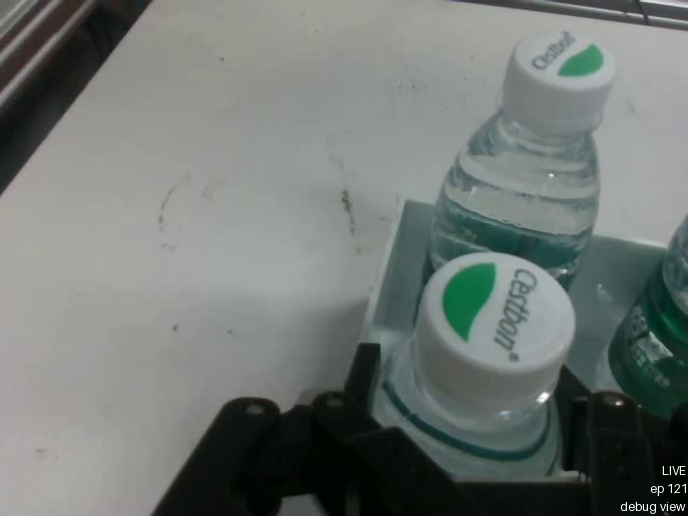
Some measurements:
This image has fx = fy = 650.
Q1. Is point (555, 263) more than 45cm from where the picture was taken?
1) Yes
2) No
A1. 2)

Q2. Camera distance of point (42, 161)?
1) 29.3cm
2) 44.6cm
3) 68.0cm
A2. 2)

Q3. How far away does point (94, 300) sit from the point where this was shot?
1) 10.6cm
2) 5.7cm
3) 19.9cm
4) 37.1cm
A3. 4)

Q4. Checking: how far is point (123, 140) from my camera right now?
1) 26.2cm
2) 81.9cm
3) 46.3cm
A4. 3)

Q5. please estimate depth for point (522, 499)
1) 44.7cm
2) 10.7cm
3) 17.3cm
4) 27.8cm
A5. 2)

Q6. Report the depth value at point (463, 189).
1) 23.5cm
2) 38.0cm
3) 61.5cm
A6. 1)

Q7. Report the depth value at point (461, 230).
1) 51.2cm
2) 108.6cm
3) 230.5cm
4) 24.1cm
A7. 4)

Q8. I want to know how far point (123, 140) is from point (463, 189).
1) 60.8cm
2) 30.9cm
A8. 2)

